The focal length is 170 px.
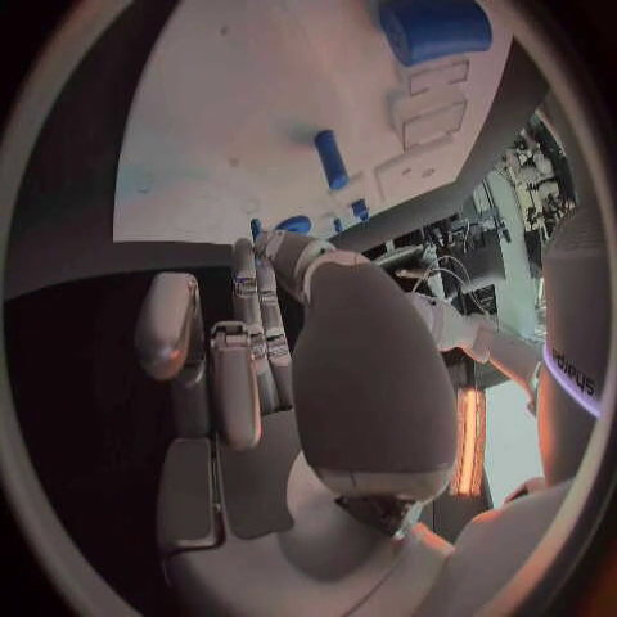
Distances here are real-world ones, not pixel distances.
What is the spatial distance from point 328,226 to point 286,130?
0.24 meters

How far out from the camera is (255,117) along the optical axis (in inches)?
3.28

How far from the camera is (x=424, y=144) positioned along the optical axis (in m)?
0.14

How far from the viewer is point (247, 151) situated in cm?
10.7

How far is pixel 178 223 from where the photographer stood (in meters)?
0.16

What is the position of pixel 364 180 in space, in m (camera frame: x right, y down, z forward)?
(0.079, -0.135, 0.199)

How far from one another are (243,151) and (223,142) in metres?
0.02

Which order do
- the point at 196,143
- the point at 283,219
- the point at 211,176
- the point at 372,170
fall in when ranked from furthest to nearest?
1. the point at 283,219
2. the point at 372,170
3. the point at 211,176
4. the point at 196,143

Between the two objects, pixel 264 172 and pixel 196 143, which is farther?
pixel 264 172

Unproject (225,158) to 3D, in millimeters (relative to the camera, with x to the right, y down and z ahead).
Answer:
(-61, -91, 106)

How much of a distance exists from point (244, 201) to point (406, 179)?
0.23 m

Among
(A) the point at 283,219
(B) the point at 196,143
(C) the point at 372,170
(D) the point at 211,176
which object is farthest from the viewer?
(A) the point at 283,219

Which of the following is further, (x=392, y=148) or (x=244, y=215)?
(x=244, y=215)

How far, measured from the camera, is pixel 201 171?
10.8 cm

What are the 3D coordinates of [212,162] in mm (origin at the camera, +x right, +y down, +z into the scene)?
(-71, -90, 105)

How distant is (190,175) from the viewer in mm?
106

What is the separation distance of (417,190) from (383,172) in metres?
0.13

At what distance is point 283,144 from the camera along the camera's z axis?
0.370ft

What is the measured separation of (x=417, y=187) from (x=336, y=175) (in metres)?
0.24

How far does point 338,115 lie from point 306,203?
0.421 ft

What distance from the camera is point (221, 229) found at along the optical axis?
0.694 feet

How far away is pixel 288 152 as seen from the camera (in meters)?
0.12

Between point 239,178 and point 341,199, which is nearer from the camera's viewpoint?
point 239,178
